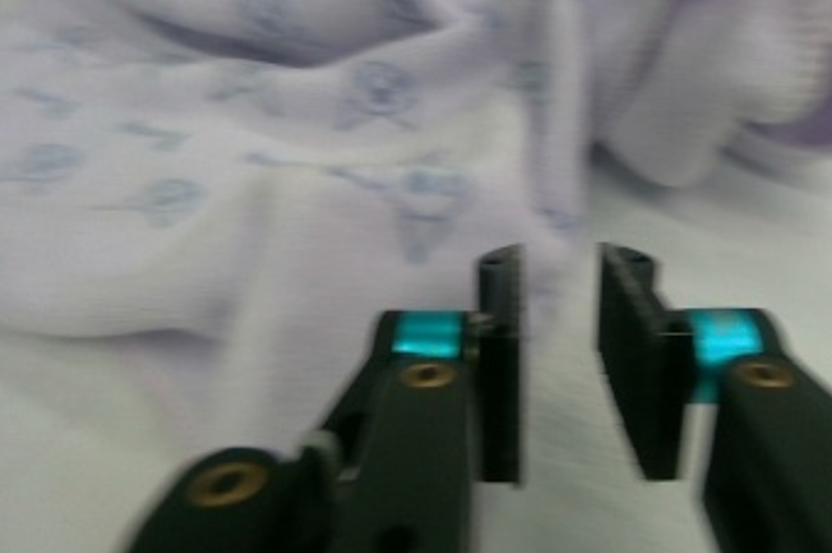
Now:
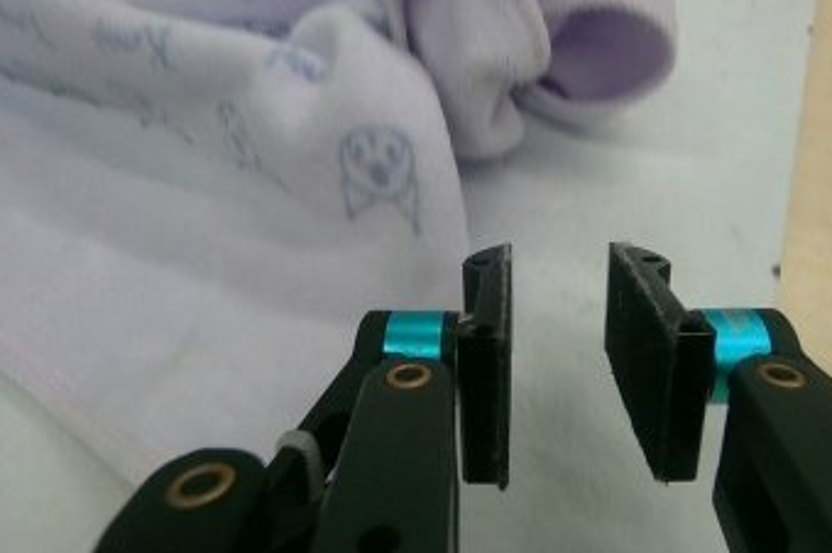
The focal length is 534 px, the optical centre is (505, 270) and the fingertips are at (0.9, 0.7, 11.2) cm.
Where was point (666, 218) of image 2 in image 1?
out of view
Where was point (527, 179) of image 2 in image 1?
[701, 212]
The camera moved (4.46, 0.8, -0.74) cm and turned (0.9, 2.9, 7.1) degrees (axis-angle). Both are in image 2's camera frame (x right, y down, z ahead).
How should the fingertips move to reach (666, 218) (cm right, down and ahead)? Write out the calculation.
In image 1: out of view, so can't triangulate
Estimated depth ≈ 16.0 cm
Right of the camera = (x - centre x) × depth / focal length = (666 - 505) × 16.0 / 534 = 4.8 cm
Down from the camera = (y - centre y) × depth / focal length = (218 - 270) × 16.0 / 534 = -1.6 cm
From the fingertips = (right, down, depth) - fingertips = (4.8, -1.6, 16.0) - (0.9, 0.7, 11.2) = (3.9, -2.3, 4.8) cm
Between the fingers? no
